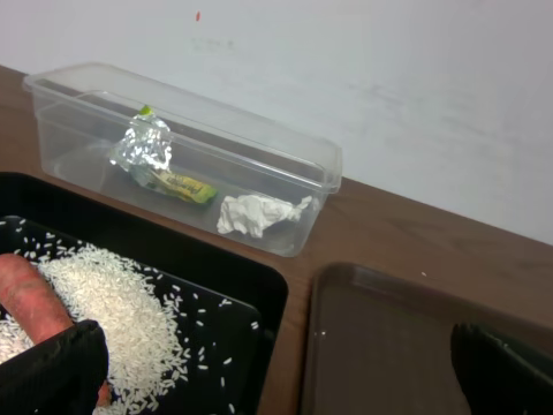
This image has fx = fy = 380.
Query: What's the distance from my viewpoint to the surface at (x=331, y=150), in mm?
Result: About 457 millimeters.
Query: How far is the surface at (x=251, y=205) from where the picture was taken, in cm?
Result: It's 38 centimeters away.
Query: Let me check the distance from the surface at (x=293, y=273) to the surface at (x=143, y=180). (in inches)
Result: Somewhere around 7 inches.
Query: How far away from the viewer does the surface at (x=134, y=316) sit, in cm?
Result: Depth: 28 centimeters.
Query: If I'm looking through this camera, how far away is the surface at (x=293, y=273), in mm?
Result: It's roughly 386 millimeters from the lens.
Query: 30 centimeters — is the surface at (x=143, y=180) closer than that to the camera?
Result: No.
